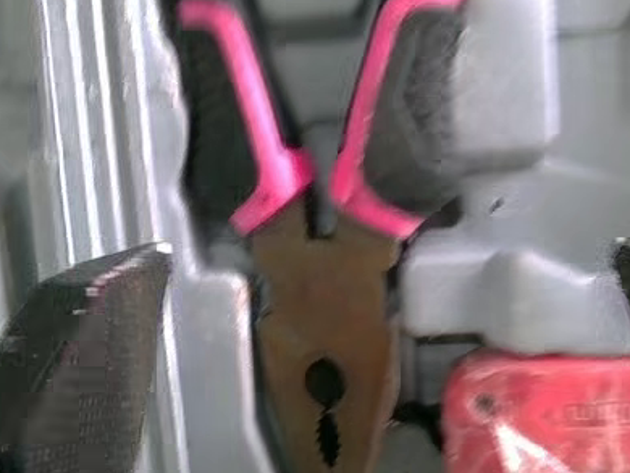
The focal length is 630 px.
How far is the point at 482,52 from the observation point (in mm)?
113

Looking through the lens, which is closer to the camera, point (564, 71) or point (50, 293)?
point (50, 293)

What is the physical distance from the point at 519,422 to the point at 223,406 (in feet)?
0.185

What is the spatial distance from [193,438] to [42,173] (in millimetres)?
59

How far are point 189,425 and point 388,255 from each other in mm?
53

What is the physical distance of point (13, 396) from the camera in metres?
0.061

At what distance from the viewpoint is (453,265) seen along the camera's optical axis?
122mm

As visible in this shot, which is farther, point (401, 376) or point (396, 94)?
point (401, 376)

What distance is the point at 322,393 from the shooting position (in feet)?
0.398

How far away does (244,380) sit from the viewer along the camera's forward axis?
0.413 feet

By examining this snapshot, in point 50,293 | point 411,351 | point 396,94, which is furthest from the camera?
point 411,351

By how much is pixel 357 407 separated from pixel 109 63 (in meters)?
0.079

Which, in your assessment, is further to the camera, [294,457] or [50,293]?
[294,457]

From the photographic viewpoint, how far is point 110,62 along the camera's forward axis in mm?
116

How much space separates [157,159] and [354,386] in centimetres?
5.7

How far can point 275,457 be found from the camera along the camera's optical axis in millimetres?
129

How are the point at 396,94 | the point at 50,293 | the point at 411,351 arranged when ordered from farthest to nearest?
1. the point at 411,351
2. the point at 396,94
3. the point at 50,293

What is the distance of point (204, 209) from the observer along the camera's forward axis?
12.1cm

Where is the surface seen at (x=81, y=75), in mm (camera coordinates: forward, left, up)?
(115, 42, 29)

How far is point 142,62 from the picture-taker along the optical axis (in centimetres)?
11.8

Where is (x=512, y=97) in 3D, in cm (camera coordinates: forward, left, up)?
(11.4, -3.6, 2.5)

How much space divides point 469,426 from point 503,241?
0.117 feet

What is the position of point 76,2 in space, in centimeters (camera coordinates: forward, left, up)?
(11.3, 4.2, 4.2)
